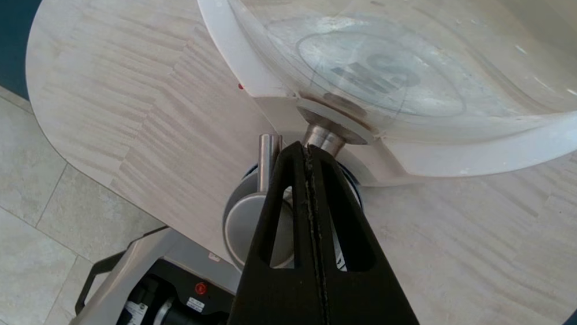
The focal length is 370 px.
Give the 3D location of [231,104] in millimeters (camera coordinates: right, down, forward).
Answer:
(-59, -58, 375)

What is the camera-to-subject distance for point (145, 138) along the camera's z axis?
15.05 inches

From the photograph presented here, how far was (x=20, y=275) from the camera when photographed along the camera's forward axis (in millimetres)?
1200

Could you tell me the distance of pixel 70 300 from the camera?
1173 millimetres

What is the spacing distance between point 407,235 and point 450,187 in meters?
0.06

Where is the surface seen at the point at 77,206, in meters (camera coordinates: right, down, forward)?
(-0.697, 0.146, 1.170)

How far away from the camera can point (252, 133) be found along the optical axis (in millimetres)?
371

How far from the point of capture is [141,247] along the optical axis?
0.90m

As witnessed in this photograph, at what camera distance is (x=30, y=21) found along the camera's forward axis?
28.21 inches

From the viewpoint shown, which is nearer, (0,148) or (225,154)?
(225,154)

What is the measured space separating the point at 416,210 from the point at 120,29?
36.0cm

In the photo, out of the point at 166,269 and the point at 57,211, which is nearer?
the point at 166,269

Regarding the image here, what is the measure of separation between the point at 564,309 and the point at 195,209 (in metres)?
0.35

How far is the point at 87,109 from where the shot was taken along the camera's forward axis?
0.39 metres

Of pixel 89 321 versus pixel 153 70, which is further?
pixel 89 321

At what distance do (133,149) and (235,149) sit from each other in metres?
0.11

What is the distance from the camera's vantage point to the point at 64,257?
1183 mm
